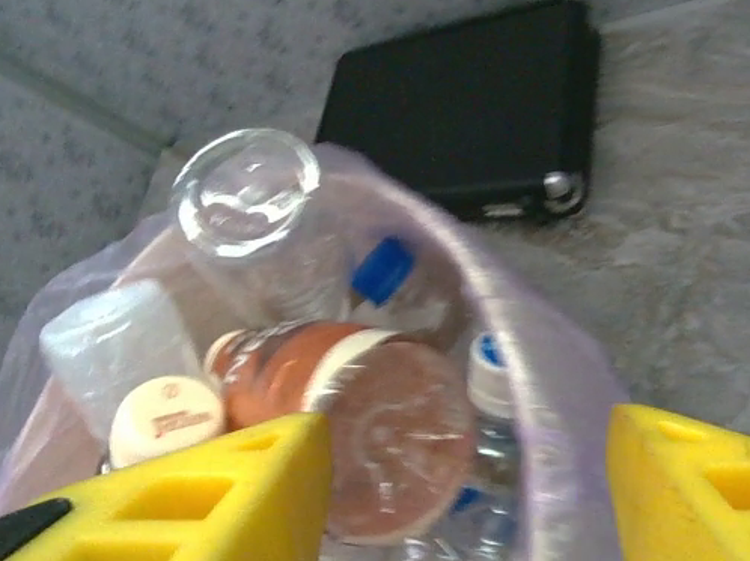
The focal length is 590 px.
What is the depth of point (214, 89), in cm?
81.1
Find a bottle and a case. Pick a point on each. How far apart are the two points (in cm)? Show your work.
Bottle: at (255, 218), depth ≈ 19.1 cm
Case: at (472, 110), depth ≈ 53.7 cm
Offset across the image ≈ 12.3 cm
Depth offset = 53.7 − 19.1 = 34.6 cm
Distance = √(offset across the image² + depth offset²) = √(12.3² + 34.6²) = 36.7 cm
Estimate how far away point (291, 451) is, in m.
0.076
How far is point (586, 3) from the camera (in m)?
0.537
